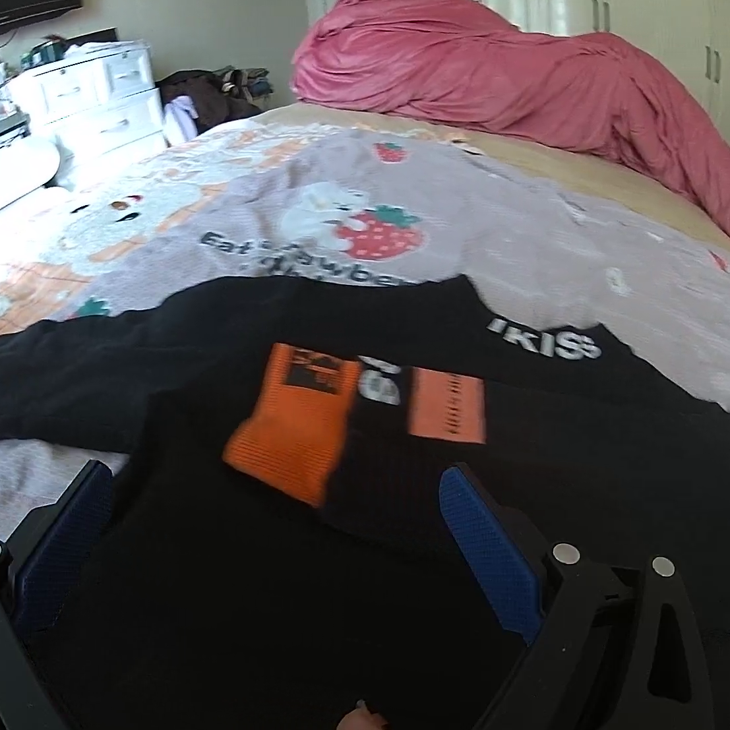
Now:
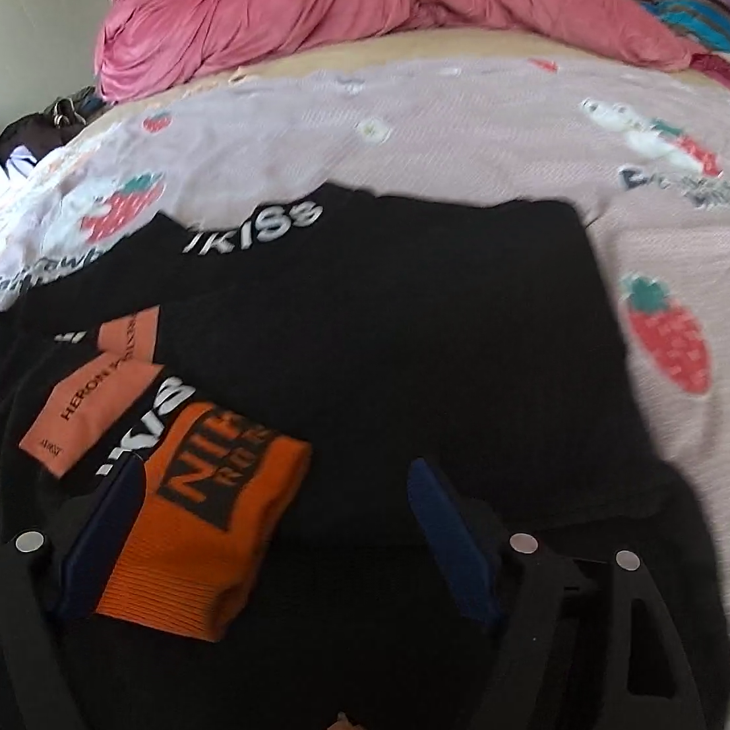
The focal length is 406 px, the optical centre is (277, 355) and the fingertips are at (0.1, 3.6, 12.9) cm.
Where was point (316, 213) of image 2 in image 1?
[596, 351]
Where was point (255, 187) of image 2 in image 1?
[529, 289]
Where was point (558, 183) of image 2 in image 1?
out of view
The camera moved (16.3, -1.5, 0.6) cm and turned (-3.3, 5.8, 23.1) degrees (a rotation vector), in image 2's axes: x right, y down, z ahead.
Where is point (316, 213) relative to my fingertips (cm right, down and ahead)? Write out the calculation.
Same point in image 1: (596, 351)
Lens distortion: too large to triangulate
Estimated depth ≈ 23.9 cm
Right of the camera ≈ 2.4 cm
Down from the camera ≈ -8.7 cm
From the fingertips = (right, down, depth) - fingertips = (2.4, -8.7, 23.9) - (0.1, 3.6, 12.9) = (2.3, -12.3, 11.0) cm
Would the fingertips close on that exact spot? no
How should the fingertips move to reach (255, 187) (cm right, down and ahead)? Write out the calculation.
Same point in image 1: (529, 289)
Lens distortion: too large to triangulate
Estimated depth ≈ 30.4 cm
Right of the camera ≈ -1.7 cm
Down from the camera ≈ -13.4 cm
From the fingertips = (right, down, depth) - fingertips = (-1.7, -13.4, 30.4) - (0.1, 3.6, 12.9) = (-1.8, -17.0, 17.5) cm
Would the fingertips close on that exact spot? no
